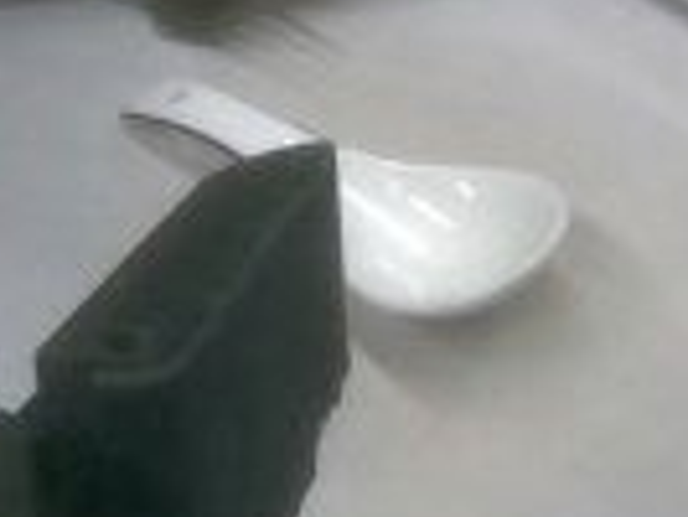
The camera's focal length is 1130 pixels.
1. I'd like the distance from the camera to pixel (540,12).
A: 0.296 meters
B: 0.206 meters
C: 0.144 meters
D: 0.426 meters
A
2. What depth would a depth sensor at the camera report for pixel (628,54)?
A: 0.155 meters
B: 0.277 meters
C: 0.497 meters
B
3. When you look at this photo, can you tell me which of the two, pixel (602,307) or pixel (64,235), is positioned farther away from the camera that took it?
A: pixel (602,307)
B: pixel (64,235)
B
